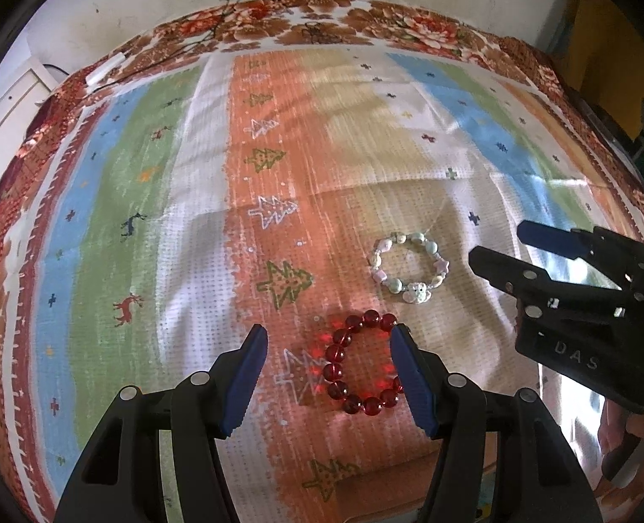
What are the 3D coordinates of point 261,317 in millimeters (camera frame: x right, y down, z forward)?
(-43, 39, 178)

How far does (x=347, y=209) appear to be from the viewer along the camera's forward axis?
222 mm

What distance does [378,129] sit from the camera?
10.72 inches

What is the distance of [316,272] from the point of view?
0.646 ft

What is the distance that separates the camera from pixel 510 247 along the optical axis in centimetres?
21.1

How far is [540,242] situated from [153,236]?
0.314 m

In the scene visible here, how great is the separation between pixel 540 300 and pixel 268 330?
163 millimetres

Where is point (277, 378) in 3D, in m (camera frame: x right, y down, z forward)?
(-0.030, 0.078, 0.160)

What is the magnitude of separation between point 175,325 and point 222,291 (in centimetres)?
4.6

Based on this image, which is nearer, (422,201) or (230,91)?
(422,201)

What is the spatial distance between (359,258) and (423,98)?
308 millimetres

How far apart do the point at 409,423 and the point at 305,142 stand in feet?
0.912

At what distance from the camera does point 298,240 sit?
0.208 meters

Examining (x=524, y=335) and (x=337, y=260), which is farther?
(x=337, y=260)

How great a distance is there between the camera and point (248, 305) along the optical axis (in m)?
0.181

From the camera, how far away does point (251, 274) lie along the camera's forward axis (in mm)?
192

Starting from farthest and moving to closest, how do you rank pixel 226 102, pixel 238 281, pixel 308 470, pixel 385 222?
1. pixel 226 102
2. pixel 385 222
3. pixel 238 281
4. pixel 308 470

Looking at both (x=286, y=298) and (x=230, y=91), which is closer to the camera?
(x=286, y=298)

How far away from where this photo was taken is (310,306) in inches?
7.28

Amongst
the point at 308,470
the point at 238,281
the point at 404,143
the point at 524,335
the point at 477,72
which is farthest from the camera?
the point at 477,72

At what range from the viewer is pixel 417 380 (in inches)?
3.14

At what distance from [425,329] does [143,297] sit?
226 millimetres

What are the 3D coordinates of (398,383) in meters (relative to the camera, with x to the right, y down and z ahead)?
(0.052, 0.083, 0.157)
